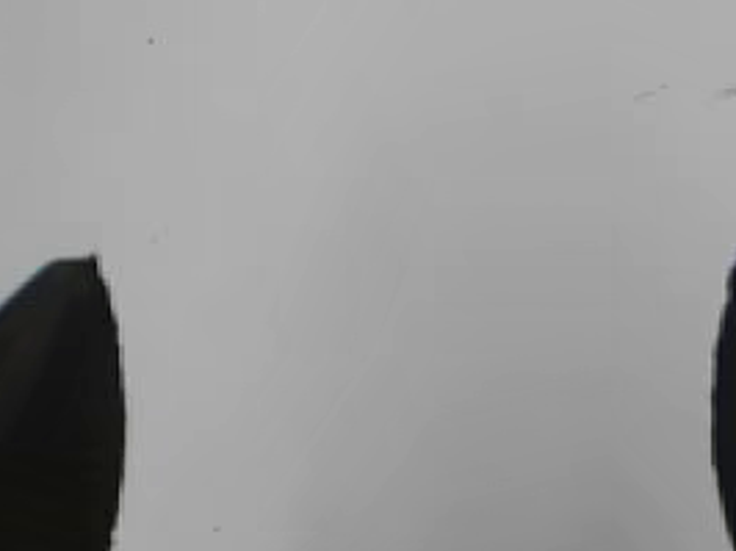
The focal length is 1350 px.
point x=471, y=350 distance from viewpoint (inches): 13.0
point x=184, y=361 z distance from camera (inches): 12.9
measured depth of point x=607, y=474 (inches): 12.6
depth at point x=167, y=300 (inches): 13.2
distance from camera to point x=170, y=214 (inches): 13.5
